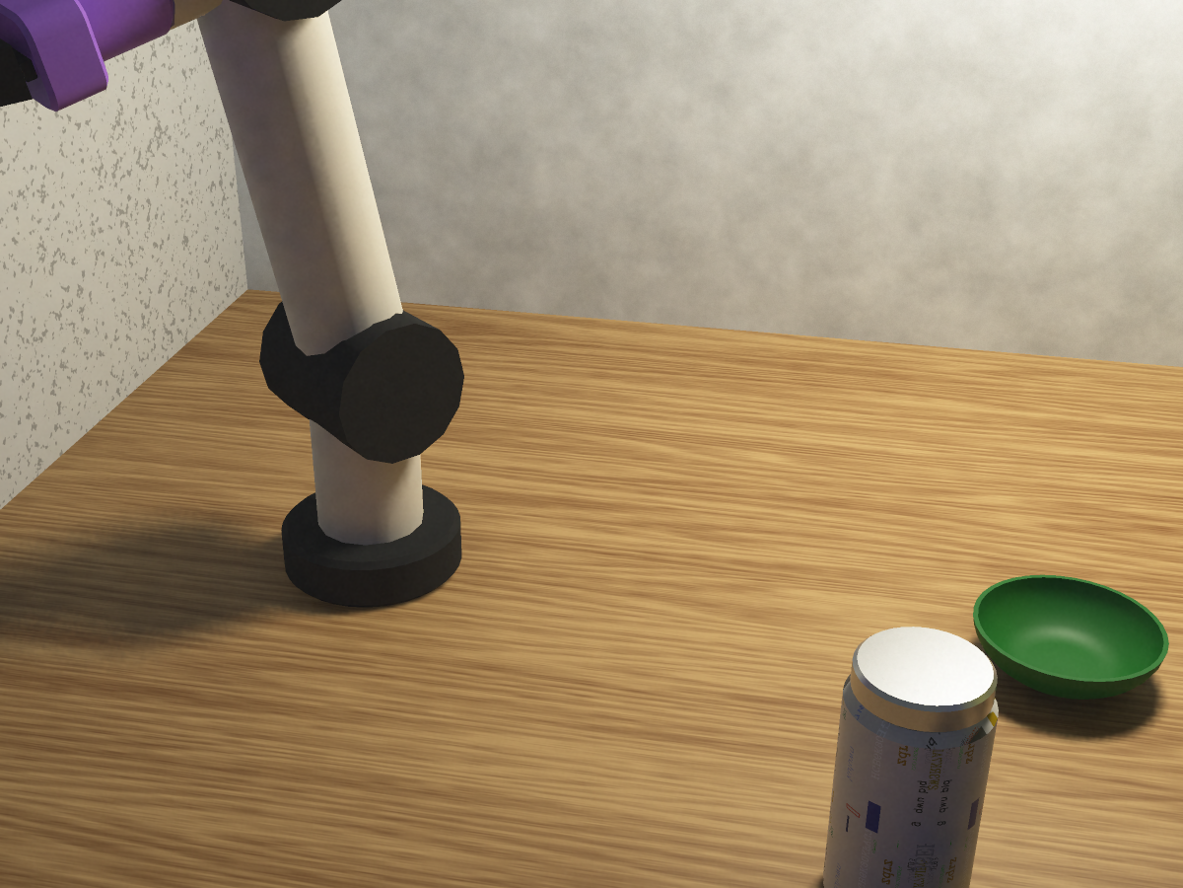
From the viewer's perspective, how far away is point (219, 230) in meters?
1.396

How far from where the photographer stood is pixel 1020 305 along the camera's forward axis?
132.8 centimetres

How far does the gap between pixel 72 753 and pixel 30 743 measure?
0.028 metres

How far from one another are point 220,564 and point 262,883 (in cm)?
31.6

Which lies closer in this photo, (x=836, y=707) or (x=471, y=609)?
(x=836, y=707)

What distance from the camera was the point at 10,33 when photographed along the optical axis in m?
0.688

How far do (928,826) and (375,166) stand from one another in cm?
91.3

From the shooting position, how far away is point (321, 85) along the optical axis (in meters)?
0.819

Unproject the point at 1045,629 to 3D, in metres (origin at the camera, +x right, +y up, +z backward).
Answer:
(0.290, -0.118, -0.939)

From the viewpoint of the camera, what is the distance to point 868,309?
135.7 centimetres

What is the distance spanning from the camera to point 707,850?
30.16 inches

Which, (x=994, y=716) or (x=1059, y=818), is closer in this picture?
(x=994, y=716)

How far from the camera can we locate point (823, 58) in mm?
1264

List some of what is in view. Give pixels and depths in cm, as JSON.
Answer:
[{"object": "jar", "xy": [911, 762], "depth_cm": 65.7}]

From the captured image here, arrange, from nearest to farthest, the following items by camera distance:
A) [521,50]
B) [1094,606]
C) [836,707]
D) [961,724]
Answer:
[961,724] → [836,707] → [1094,606] → [521,50]

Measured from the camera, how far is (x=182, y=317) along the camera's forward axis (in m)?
1.338

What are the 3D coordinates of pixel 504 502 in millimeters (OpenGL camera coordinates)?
(-65, -44, -1092)

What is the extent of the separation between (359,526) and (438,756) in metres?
0.191
